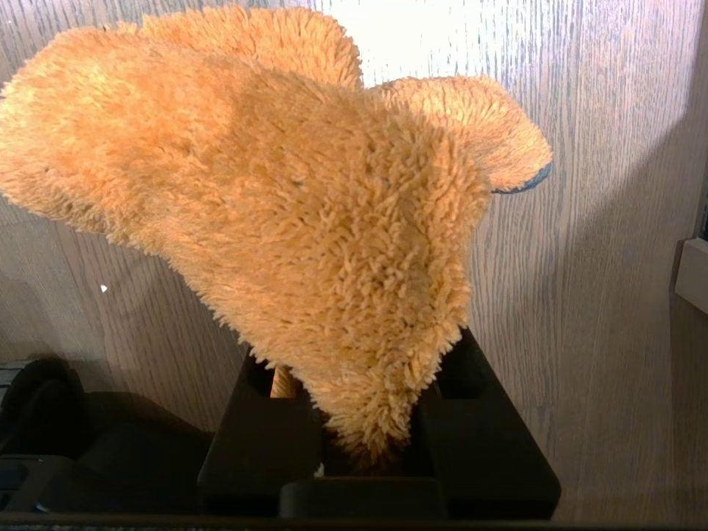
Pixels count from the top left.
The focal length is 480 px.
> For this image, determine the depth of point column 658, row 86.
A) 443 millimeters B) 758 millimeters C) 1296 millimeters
A)
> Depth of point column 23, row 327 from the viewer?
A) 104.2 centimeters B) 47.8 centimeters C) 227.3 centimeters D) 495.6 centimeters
B)
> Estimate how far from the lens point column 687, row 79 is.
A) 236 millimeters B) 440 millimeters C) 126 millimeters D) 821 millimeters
B)
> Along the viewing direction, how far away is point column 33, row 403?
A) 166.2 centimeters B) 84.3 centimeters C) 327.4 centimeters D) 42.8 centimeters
D)
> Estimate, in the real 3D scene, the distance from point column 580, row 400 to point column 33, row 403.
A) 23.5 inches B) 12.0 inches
A)
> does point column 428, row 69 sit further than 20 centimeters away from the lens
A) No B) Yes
B)
